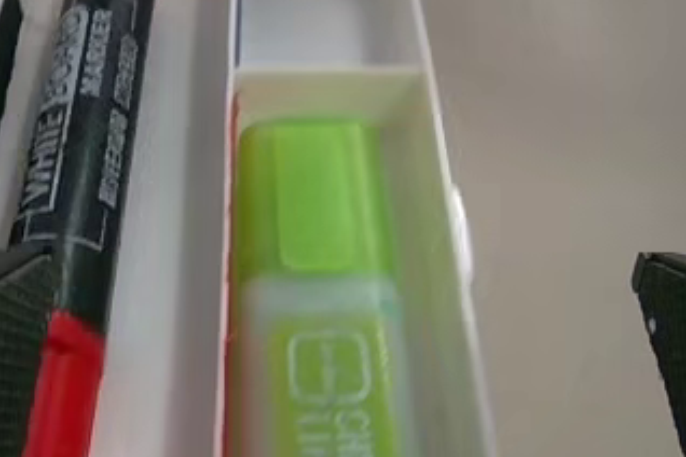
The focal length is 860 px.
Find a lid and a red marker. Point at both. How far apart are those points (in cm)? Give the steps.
Lid: at (309, 184), depth ≈ 15.6 cm
Red marker: at (89, 108), depth ≈ 16.1 cm
Gap in the image plane ≈ 4.4 cm
Depth gap = 16.1 - 15.6 = 0.5 cm
Total distance = √(gap in the image plane² + depth gap²) = √(4.4² + 0.5²) = 4.4 cm
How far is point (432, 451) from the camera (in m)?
0.139
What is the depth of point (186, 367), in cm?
14.7
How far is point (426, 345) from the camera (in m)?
0.150
